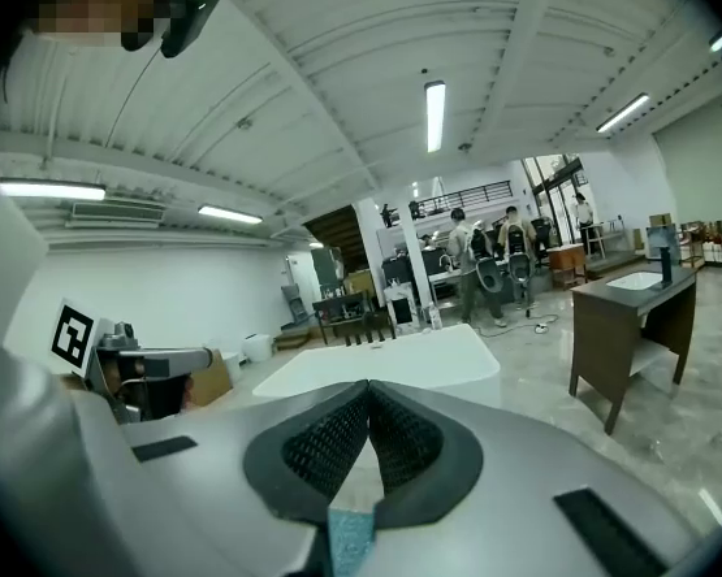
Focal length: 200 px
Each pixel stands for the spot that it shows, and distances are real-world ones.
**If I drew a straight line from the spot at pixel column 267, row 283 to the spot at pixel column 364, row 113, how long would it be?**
I get 4.17 meters.

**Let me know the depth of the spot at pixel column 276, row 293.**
It's 4.89 meters away.

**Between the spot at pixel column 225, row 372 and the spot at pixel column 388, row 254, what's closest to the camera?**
The spot at pixel column 225, row 372 is the nearer one.

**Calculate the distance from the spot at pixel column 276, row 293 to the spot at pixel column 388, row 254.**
3.07 meters

